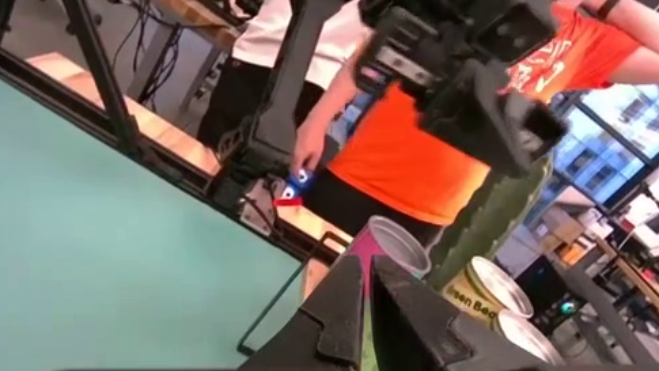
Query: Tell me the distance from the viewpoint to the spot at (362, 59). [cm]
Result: It's 29.2 centimetres away.
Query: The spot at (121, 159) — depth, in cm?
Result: The spot at (121, 159) sits about 62.3 centimetres away.
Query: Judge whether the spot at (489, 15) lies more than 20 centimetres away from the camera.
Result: Yes.
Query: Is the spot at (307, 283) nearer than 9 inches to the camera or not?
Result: No.
